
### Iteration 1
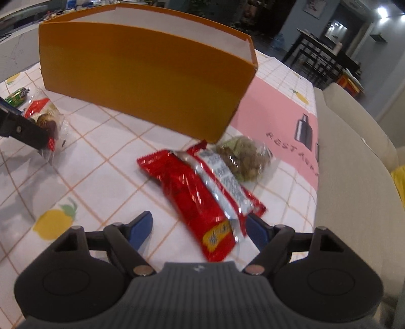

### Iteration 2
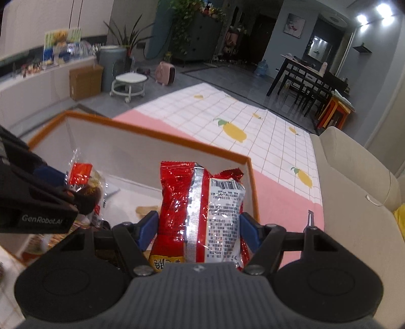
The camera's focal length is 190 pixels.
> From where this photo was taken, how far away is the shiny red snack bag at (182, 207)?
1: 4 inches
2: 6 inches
2: 6 inches
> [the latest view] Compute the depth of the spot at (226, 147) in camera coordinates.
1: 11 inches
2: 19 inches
2: 19 inches
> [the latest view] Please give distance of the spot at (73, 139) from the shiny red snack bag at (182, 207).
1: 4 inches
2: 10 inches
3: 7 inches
2: 10 inches
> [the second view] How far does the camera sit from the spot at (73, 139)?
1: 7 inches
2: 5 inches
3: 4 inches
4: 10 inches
4: 10 inches
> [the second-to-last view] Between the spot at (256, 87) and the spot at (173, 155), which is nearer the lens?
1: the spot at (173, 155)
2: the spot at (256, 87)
1: the spot at (173, 155)
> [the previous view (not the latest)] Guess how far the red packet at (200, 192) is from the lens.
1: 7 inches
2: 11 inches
1: 7 inches
